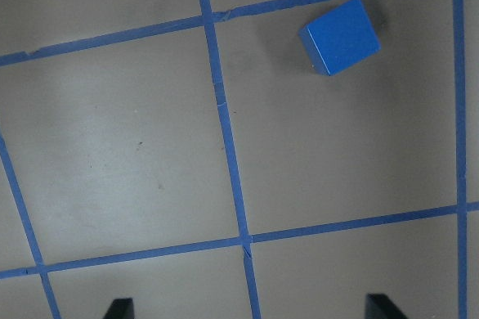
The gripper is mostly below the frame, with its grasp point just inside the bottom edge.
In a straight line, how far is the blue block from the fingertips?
approximately 253 millimeters
